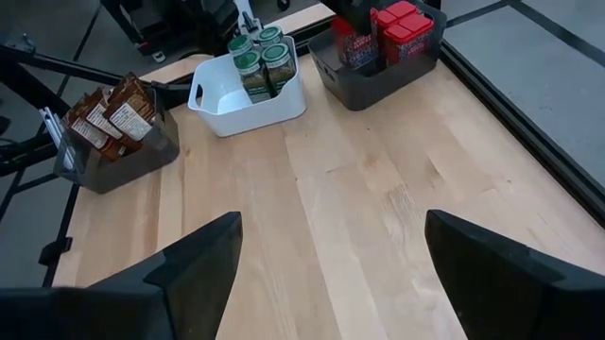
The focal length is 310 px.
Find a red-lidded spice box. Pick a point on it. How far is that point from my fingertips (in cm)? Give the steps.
Where the fingertips would meet: pixel (332, 222), depth ≈ 10.9 cm
Red-lidded spice box: pixel (355, 45), depth ≈ 47.5 cm
Forward = object depth - fingertip depth = 47.5 - 10.9 = 36.6 cm
Right of the fingertips ≈ 7.3 cm
Down from the fingertips ≈ -21.4 cm
Straight-line distance = √(forward² + right² + down²) = √(36.6² + 7.3² + (-21.4)²) = 43.0 cm
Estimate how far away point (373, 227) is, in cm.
38.8
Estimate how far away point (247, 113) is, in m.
0.514
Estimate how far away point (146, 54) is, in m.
2.536
